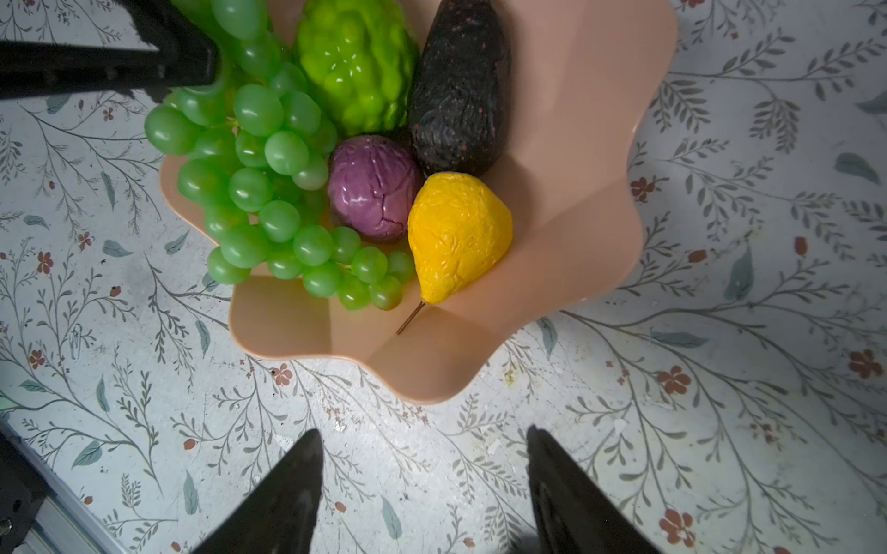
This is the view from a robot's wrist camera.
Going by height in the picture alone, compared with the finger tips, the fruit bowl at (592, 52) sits higher.
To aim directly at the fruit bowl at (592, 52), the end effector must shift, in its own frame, up.
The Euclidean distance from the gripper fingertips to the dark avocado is 14 cm.
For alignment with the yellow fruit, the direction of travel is right.
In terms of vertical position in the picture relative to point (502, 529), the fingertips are further up.
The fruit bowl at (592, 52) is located 18 cm from the end effector's fingertips.
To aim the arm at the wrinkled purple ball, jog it 2 cm left and 6 cm up.
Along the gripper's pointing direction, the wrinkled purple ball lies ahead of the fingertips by 10 cm.
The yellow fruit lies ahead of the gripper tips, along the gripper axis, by 7 cm.
